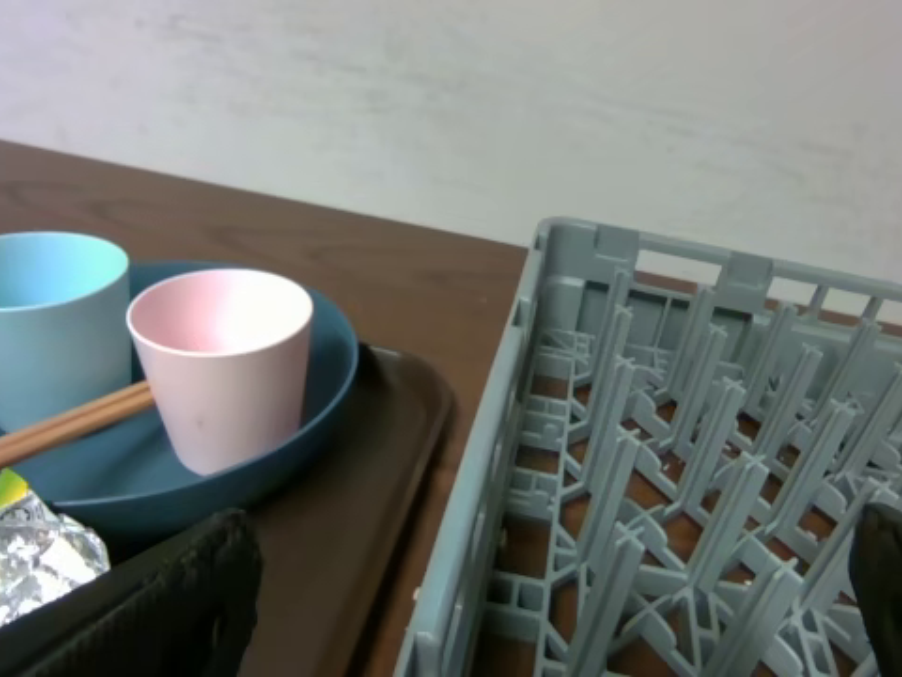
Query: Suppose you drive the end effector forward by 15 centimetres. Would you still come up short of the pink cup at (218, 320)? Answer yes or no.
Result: yes
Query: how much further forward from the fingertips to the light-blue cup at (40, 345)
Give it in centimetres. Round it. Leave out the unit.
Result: 16
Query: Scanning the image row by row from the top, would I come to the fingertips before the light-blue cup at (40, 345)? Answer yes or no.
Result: no
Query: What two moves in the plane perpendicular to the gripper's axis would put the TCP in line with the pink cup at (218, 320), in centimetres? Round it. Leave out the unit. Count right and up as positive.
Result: [-16, -5]
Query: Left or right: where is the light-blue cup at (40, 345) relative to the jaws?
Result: left
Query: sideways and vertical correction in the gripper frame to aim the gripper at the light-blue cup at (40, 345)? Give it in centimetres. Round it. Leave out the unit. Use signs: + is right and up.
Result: [-21, -4]
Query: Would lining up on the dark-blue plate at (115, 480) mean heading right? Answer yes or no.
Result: no
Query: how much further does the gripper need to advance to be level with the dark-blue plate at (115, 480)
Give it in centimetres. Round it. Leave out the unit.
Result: 16
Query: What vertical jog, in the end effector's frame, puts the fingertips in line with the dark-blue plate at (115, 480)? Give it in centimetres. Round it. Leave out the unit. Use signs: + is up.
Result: -11
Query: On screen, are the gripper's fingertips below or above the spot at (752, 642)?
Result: above
